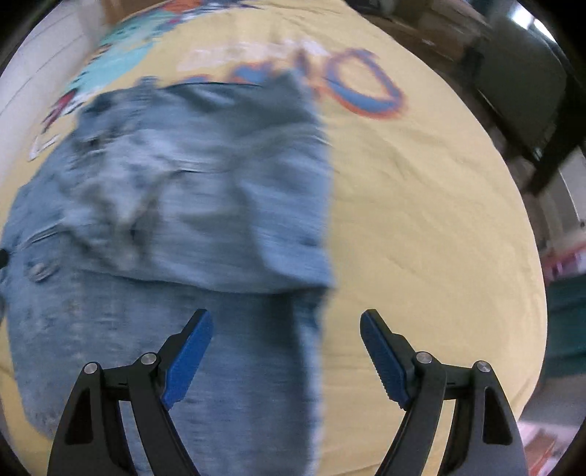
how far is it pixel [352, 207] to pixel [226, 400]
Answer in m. 0.183
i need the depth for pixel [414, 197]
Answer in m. 0.185
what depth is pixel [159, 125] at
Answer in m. 0.205
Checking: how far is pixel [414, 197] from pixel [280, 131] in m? 0.136
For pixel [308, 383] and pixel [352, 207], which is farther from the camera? pixel [352, 207]
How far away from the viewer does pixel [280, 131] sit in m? 0.172
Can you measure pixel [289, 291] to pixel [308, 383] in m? 0.066
